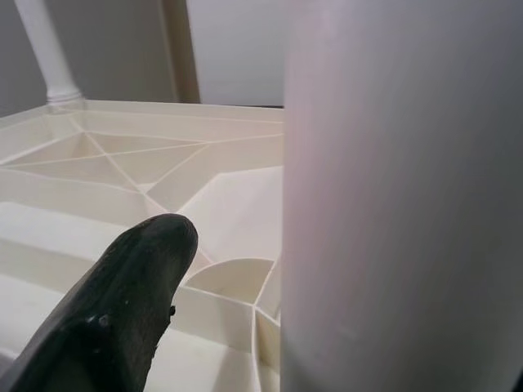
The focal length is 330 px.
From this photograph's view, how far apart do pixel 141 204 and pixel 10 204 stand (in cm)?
10.4

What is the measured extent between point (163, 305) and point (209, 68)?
50.6cm

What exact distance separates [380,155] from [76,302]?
5.8 centimetres

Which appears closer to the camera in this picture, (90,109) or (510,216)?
(510,216)

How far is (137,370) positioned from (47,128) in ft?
1.420

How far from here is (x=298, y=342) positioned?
6.7 cm

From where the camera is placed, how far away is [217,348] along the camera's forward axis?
12.4 centimetres

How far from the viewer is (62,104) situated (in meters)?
0.451

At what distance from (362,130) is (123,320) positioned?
2.09 inches

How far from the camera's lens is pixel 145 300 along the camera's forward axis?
68mm

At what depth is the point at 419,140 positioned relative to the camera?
39 mm

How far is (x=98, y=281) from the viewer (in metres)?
0.064

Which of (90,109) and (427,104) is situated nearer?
(427,104)

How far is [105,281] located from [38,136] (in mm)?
410

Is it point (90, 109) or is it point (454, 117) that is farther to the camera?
point (90, 109)

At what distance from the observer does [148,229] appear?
82mm

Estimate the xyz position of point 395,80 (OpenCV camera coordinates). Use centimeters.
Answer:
(1.5, -1.3, 3.8)

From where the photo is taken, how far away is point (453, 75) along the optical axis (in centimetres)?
3.6

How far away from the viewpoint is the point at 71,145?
34.5 centimetres

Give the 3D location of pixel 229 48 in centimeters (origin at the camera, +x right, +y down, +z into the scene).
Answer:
(-4.8, -21.8, 50.3)

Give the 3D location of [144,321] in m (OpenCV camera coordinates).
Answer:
(-0.024, 0.026, 0.067)
